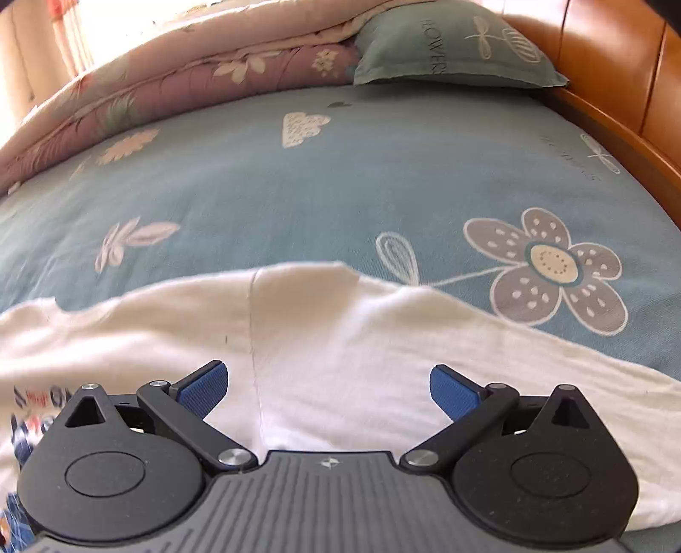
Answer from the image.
- relative depth the spot at pixel [90, 380] wrt the spot at pixel [436, 442]: 11.0cm.
- relative depth the spot at pixel [159, 183] wrt the spot at pixel [502, 322]: 17.1cm.
- relative depth the spot at pixel [316, 26] wrt the spot at pixel [575, 117]: 10.4cm.
- the spot at pixel [515, 376] z distance from camera: 15.7cm.
